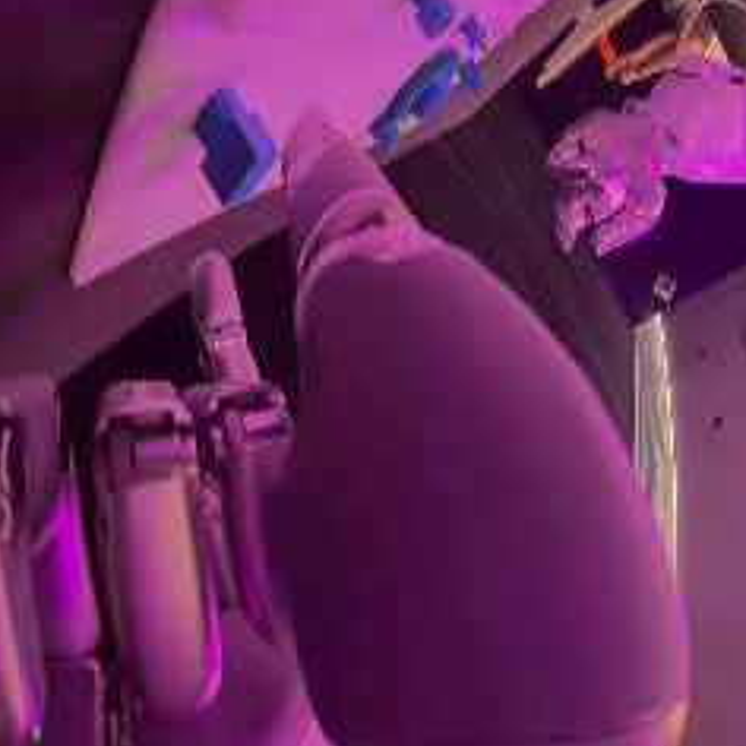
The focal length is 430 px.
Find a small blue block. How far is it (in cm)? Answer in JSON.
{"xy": [238, 153], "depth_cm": 11.9}
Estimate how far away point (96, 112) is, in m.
0.093
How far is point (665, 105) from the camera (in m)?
0.313
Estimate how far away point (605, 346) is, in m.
1.917
